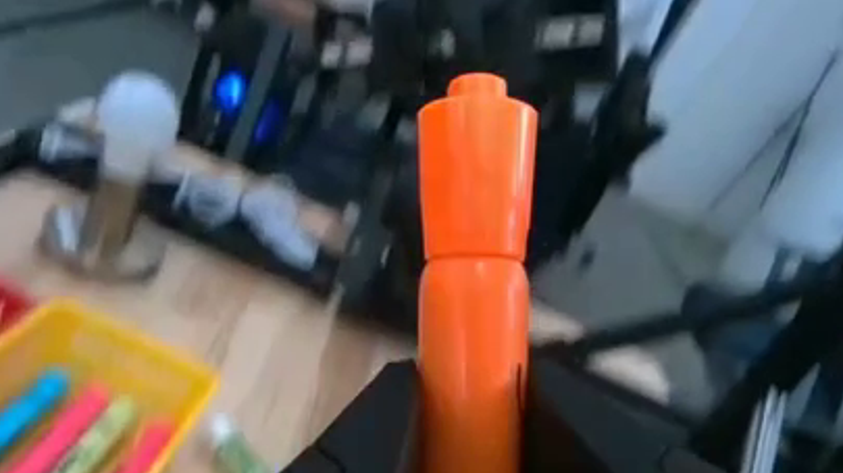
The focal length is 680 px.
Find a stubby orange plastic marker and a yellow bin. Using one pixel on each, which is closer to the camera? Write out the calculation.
Stubby orange plastic marker: at (475, 126), depth ≈ 9.6 cm
Yellow bin: at (67, 336), depth ≈ 41.3 cm
Depths: 9.6 < 41.3
Answer: stubby orange plastic marker
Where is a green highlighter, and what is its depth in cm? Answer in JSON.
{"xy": [86, 455], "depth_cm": 37.2}
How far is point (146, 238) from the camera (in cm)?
57.9
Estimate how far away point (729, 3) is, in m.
3.878
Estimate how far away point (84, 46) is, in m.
3.239
